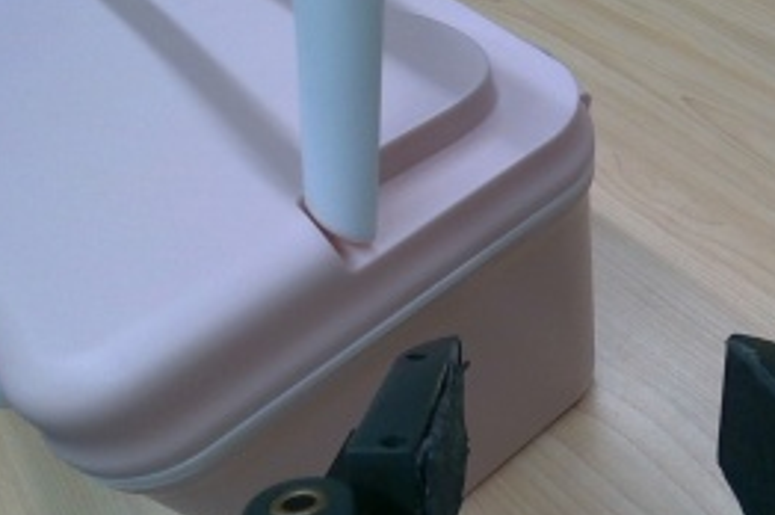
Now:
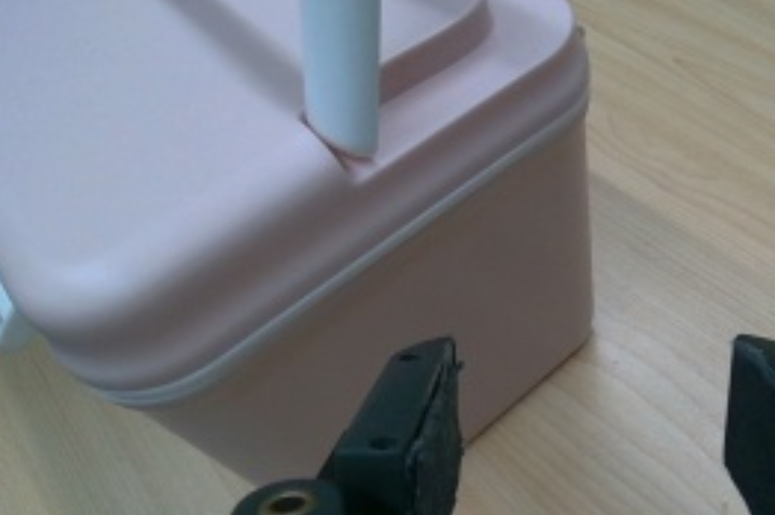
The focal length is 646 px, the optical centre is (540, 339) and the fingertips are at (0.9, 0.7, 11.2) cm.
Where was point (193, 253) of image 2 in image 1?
[188, 344]
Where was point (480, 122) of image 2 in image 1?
[481, 204]
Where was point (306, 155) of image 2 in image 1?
[303, 243]
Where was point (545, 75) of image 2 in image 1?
[549, 155]
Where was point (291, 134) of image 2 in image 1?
[288, 221]
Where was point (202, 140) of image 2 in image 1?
[199, 224]
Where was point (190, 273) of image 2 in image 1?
[186, 364]
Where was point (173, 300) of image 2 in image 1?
[168, 391]
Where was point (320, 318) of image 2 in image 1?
[317, 399]
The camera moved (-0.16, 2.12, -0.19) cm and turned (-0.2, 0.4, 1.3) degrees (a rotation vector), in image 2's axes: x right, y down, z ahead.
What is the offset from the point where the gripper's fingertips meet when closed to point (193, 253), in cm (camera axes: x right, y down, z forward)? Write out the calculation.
Same point in image 1: (188, 344)
Lens distortion: small
Without the rotation = (188, 344) rotated by (0.2, -0.4, -1.3) degrees = (182, 350)
Shift in y = 350 - 253 = 97 px
Pixels from centre = 350 - 339 = 11 px
Depth = (focal length * move down - pixels from centre * move ahead) / shift = (646 * 2.12 - 11 * (-0.19)) / 97 = (1369.52 - (-2.09)) / 97 = 1371.61 / 97 = 14.1 cm
Right of the camera = (x - centre x) * depth / focal length = (193 - 540) * 14.1 / 646 = -7.6 cm
Down from the camera = (y - centre y) * depth / focal length = (253 - 339) * 14.1 / 646 = -1.9 cm
Offset = (right, down, depth) - fingertips = (-7.6, -1.9, 14.1) - (0.9, 0.7, 11.2) = (-8.5, -2.6, 2.9) cm
Between the fingers? no
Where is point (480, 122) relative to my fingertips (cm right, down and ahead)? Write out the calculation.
Same point in image 1: (481, 204)
Lens distortion: small
Without the rotation = (481, 204) rotated by (0.2, -0.4, -1.3) degrees = (473, 203)
Shift in y = 203 - 122 = 81 px
Pixels from centre = 203 - 339 = -136 px
Depth = (focal length * move down - pixels from centre * move ahead) / shift = (646 * 2.12 - (-136) * (-0.19)) / 81 = (1369.52 - 25.84) / 81 = 1343.68 / 81 = 16.6 cm
Right of the camera = (x - centre x) * depth / focal length = (480 - 540) * 16.6 / 646 = -1.5 cm
Down from the camera = (y - centre y) * depth / focal length = (122 - 339) * 16.6 / 646 = -5.6 cm
Offset = (right, down, depth) - fingertips = (-1.5, -5.6, 16.6) - (0.9, 0.7, 11.2) = (-2.4, -6.3, 5.4) cm
Between the fingers? no
